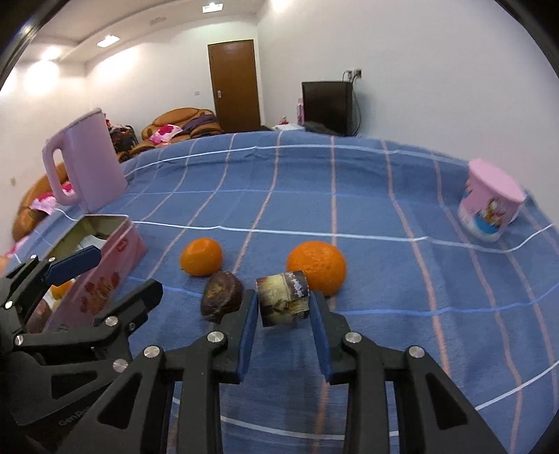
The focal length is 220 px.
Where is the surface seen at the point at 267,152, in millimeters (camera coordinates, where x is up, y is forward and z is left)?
(144, 331, 24)

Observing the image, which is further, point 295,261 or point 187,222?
point 187,222

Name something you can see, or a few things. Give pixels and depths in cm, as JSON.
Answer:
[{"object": "pink tin", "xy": [104, 265], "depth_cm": 16.0}, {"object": "dark fruit", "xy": [221, 297], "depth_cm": 14.1}]

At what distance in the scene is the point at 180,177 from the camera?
36.0 centimetres

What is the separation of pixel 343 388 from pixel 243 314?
3.23 inches

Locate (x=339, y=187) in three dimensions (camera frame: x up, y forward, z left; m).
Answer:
(0.077, 0.298, -0.084)

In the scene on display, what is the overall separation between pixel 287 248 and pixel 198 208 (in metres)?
0.151

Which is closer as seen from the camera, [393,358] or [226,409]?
[393,358]

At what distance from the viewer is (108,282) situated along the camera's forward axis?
164mm

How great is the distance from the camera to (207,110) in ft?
10.290

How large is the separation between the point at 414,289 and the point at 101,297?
296 mm

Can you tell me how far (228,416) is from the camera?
0.319ft

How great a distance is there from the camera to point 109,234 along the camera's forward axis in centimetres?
23.9

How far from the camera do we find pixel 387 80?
36.88 inches

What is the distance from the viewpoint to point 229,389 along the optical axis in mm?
112

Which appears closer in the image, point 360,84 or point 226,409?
point 226,409

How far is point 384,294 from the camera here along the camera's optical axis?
0.158 metres

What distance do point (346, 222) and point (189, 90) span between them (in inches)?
170.73
